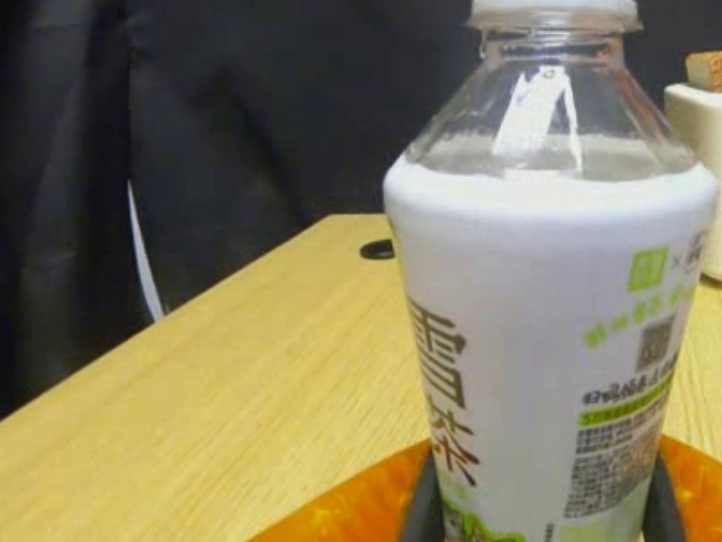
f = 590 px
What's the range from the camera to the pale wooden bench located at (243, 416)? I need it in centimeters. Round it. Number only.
34
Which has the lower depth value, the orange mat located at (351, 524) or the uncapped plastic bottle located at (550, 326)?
uncapped plastic bottle
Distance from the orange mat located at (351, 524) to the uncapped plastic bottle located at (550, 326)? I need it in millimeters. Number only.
71
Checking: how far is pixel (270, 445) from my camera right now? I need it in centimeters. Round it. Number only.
32
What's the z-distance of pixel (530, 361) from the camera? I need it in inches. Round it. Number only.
3
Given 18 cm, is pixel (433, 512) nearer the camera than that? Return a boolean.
True
